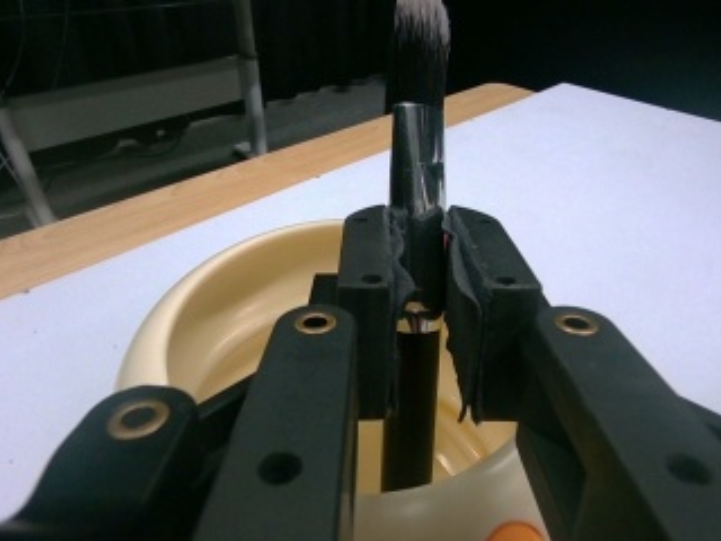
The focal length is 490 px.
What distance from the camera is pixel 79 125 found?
151.0 centimetres

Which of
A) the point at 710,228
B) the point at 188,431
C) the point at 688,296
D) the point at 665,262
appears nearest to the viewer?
the point at 188,431

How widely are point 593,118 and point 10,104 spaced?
150.4cm

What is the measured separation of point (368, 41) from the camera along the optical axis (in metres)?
2.529

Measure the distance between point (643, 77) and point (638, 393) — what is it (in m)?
1.060

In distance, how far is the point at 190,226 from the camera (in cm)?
35.4

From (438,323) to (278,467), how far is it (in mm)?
55

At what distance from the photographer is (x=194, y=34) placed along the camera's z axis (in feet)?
5.529

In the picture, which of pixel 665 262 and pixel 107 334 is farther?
pixel 665 262

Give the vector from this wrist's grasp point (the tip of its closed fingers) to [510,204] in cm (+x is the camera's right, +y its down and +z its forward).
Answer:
(9.4, -5.0, 24.0)

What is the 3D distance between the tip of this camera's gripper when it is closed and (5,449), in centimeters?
18.0

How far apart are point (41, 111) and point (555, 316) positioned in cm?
170.1

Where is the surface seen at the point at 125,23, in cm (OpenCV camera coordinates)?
(-71.8, -75.6, 152.5)

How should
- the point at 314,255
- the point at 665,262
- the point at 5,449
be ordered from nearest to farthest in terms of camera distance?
1. the point at 314,255
2. the point at 5,449
3. the point at 665,262

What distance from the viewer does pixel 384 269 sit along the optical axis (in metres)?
0.087

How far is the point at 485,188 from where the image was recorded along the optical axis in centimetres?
37.0

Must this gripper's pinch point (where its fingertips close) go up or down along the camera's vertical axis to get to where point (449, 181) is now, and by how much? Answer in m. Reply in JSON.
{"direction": "up", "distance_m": 0.071}

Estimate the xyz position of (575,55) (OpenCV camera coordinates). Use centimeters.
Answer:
(46.2, -46.2, 102.3)

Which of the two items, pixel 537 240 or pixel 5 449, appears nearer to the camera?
pixel 5 449

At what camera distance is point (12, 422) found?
19.9 cm

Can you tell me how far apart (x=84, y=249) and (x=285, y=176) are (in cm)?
15.8

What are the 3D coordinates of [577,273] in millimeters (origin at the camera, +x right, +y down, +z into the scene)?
(129, 2, 283)

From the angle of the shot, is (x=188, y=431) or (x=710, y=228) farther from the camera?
(x=710, y=228)

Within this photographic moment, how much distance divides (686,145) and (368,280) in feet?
1.622

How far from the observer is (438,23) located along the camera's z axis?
0.097 m

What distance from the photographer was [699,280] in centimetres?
27.9

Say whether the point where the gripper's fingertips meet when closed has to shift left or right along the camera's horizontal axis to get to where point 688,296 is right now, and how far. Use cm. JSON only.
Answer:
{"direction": "right", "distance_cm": 17.1}
